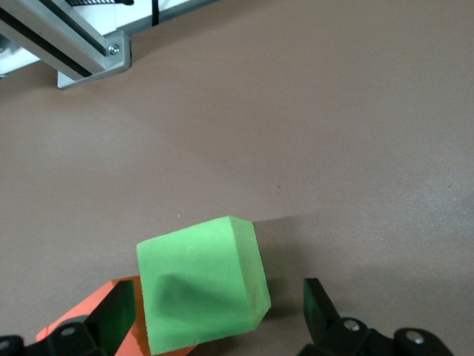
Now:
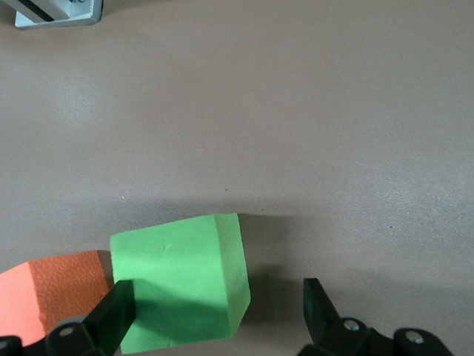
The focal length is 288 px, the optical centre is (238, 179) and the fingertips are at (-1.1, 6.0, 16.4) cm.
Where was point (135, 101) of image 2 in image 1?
[175, 127]
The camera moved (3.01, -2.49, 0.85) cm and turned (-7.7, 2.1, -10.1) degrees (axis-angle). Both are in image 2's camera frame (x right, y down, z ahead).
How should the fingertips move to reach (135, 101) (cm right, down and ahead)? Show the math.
Match in image 1: (175, 127)
Lens distortion: small
Without the rotation = (175, 127) rotated by (7.7, -2.1, 10.1) degrees = (175, 74)
Parallax in x = 175 − 135 = 40 px
Pixels from centre = 175 − 238 = -63 px
Depth = (focal length × move right − pixels from centre × move ahead) / parallax = (288 × 3.01 − (-63) × 0.85) / 40 = (866.88 − (-53.55)) / 40 = 920.43 / 40 = 23.0 cm
Right of the camera = (x − centre x) × depth / focal length = (135 − 238) × 23.0 / 288 = -8.2 cm
Down from the camera = (y − centre y) × depth / focal length = (101 − 179) × 23.0 / 288 = -6.2 cm
Offset = (right, down, depth) − fingertips = (-8.2, -6.2, 23.0) − (-1.1, 6.0, 16.4) = (-7.1, -12.2, 6.6) cm
If I closed now, would that point be between the fingertips? no
